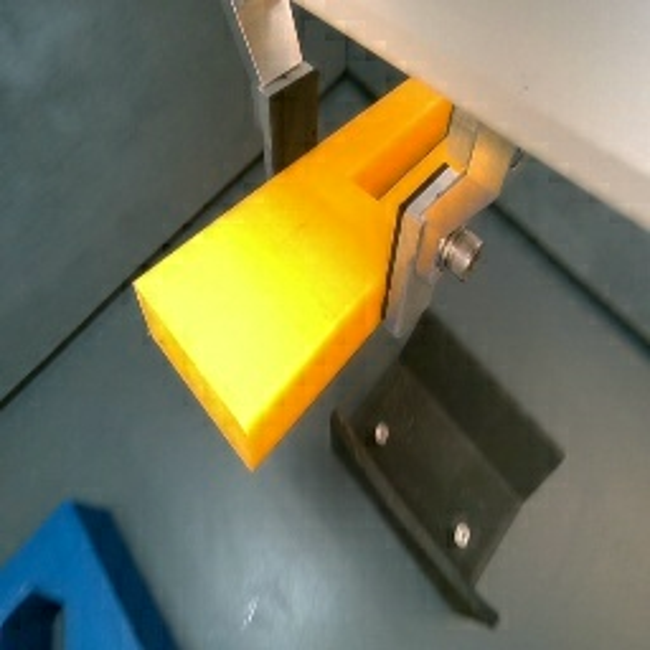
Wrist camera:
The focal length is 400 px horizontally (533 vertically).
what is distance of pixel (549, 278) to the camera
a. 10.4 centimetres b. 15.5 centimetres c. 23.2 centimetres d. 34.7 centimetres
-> d. 34.7 centimetres
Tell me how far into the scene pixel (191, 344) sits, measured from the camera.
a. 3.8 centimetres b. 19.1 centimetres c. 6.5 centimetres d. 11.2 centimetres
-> d. 11.2 centimetres
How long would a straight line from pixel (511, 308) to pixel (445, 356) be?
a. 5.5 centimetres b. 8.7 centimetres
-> b. 8.7 centimetres
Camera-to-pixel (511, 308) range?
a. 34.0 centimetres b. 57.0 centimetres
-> a. 34.0 centimetres
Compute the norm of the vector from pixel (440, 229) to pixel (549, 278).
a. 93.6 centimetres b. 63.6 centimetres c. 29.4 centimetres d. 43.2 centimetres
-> c. 29.4 centimetres
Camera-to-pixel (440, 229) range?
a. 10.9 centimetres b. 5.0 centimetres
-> a. 10.9 centimetres
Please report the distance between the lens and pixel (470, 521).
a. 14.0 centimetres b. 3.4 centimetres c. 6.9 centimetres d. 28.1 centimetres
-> d. 28.1 centimetres
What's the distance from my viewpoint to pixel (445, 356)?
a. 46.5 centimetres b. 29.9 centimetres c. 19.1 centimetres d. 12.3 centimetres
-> b. 29.9 centimetres
